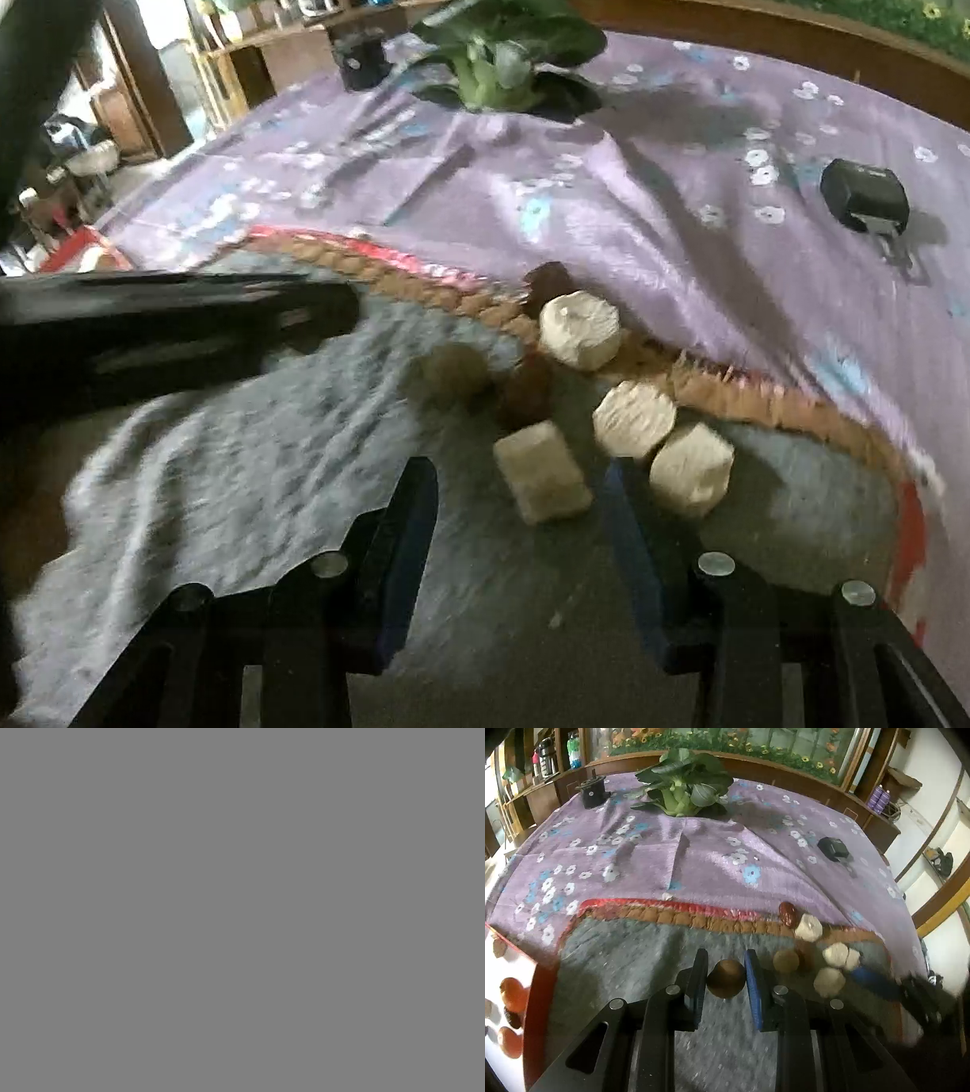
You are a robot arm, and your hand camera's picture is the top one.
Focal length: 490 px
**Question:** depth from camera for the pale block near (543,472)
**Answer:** Approximately 13.2 centimetres

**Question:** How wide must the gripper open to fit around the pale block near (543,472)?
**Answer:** Approximately 2.0 centimetres

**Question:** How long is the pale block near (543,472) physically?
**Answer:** Approximately 2.9 centimetres

